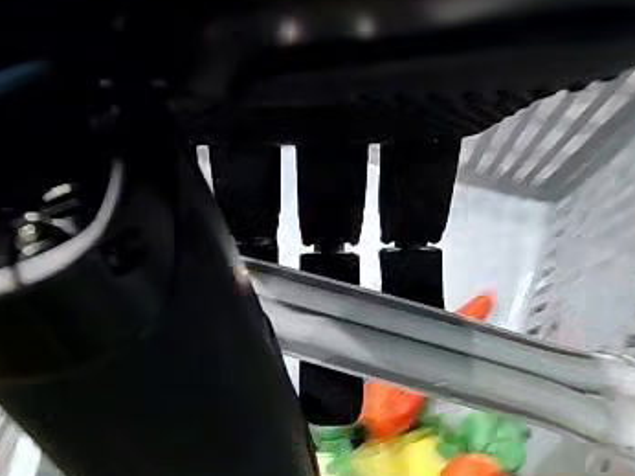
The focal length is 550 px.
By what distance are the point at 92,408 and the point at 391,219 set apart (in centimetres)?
8.6

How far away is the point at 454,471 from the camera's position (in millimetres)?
363

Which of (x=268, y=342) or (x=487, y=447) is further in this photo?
(x=487, y=447)

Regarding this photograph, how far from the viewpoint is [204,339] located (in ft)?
0.211

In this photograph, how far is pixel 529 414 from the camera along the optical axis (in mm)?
106

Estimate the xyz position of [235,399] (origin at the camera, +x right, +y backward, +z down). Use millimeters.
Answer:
(-11, -71, 21)

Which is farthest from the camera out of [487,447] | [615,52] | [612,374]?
[487,447]

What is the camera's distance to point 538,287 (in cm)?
44.3

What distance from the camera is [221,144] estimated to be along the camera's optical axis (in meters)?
0.093

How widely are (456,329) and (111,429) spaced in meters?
0.071

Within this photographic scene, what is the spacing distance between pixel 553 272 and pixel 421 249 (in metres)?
0.328

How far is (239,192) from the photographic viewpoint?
0.398 ft

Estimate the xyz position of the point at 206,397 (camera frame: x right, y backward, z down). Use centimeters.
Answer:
(-1.4, -6.8, 2.0)

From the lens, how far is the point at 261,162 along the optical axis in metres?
0.119

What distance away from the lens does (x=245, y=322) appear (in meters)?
0.070

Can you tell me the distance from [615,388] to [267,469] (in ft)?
0.232

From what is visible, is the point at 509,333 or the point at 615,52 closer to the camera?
the point at 615,52

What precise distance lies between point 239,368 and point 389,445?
1.157 feet

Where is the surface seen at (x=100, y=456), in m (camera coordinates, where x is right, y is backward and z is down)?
(-0.028, -0.067, 0.028)

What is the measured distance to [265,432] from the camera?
0.255 feet

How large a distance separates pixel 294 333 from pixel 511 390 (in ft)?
0.143

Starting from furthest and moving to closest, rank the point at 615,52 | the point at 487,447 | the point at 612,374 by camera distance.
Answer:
the point at 487,447
the point at 612,374
the point at 615,52

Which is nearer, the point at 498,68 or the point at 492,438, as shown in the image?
the point at 498,68
